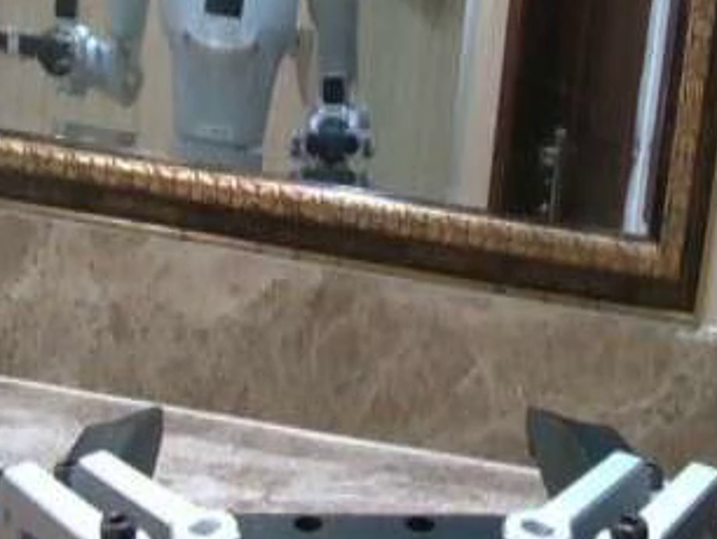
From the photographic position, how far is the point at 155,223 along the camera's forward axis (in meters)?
0.713

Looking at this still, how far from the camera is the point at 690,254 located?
728 mm

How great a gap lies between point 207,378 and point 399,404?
0.605 feet

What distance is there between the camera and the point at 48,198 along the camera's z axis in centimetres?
70.0

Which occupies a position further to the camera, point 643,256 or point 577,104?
point 577,104

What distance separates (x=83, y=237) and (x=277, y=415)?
0.225 m

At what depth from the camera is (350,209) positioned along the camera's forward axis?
2.283 ft

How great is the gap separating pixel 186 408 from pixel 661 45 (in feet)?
1.699

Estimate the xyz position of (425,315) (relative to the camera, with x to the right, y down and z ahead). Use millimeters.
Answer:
(61, 31, 733)

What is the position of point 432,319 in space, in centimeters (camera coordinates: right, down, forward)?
(6.8, 3.4, 73.4)

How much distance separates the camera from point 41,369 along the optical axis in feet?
2.371

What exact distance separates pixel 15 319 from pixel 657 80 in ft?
2.070

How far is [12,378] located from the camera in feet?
2.372

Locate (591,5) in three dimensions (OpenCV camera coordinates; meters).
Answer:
(0.492, -0.421, 1.623)

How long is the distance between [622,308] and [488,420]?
0.149m

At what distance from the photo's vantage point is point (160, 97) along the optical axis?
4.850 ft

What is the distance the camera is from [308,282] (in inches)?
28.53

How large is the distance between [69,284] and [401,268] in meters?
0.317

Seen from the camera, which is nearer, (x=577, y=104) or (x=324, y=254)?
(x=324, y=254)

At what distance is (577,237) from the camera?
69.9 centimetres
